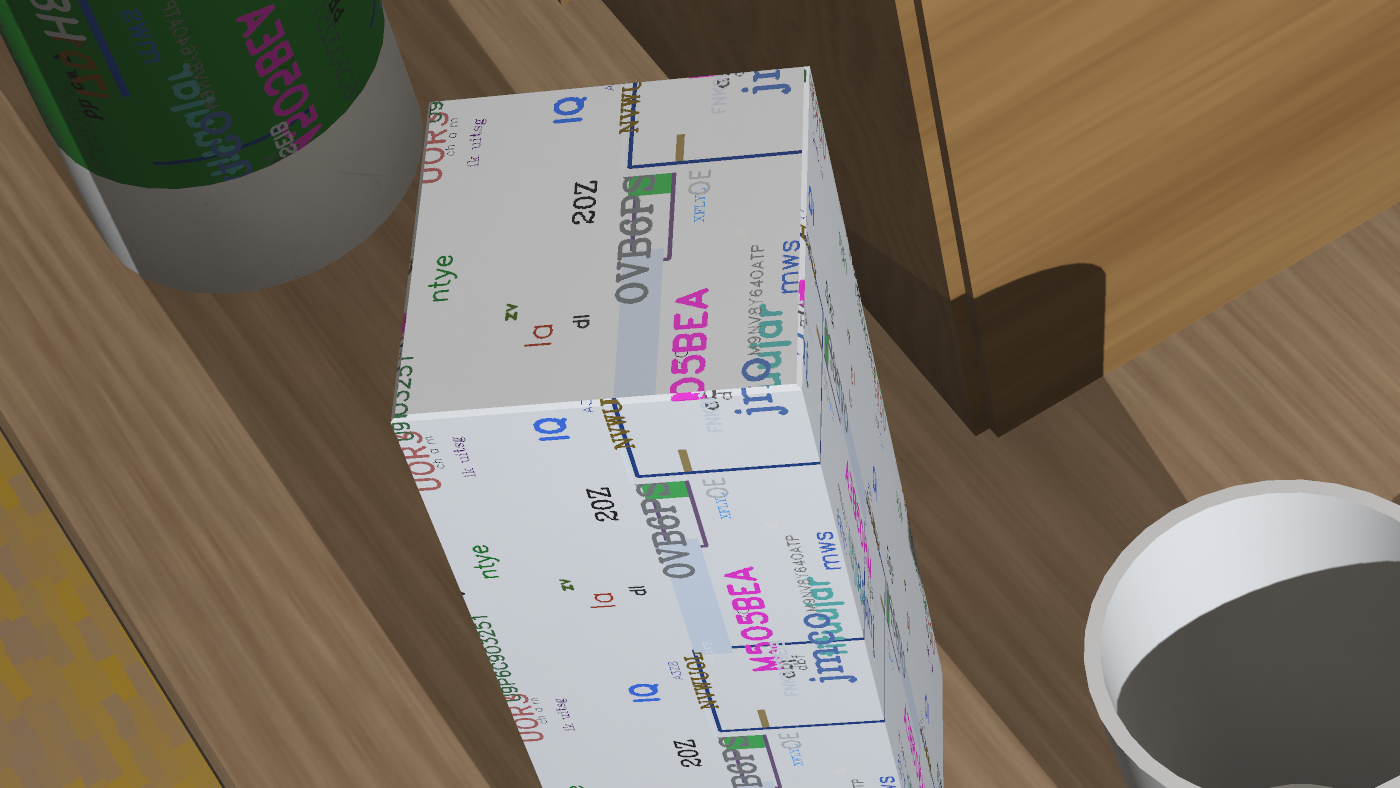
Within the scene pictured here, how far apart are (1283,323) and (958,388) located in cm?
7.8

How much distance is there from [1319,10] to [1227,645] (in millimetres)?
148

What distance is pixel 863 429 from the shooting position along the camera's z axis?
59.3cm

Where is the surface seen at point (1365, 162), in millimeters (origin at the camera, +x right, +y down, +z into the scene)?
(152, -53, 746)

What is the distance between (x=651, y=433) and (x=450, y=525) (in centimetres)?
4.4

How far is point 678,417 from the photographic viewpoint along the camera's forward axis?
20.49 inches

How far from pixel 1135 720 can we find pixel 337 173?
0.886 feet

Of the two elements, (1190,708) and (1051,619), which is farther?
(1051,619)

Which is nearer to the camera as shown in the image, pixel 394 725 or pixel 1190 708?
pixel 1190 708

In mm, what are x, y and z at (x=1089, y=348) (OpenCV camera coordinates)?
(88, -10, 738)

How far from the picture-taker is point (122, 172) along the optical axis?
2.560ft

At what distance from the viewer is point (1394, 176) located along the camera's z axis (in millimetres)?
755

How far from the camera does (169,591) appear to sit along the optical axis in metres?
0.757

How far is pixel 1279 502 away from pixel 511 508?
0.156 metres

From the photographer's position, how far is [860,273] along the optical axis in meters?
0.760

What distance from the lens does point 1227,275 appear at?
29.40 inches

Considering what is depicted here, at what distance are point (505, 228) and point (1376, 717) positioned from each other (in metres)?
0.214

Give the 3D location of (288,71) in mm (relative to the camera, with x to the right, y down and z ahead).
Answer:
(-96, -76, 764)

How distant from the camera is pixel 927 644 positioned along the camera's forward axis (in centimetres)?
67.8

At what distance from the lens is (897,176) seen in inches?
27.27
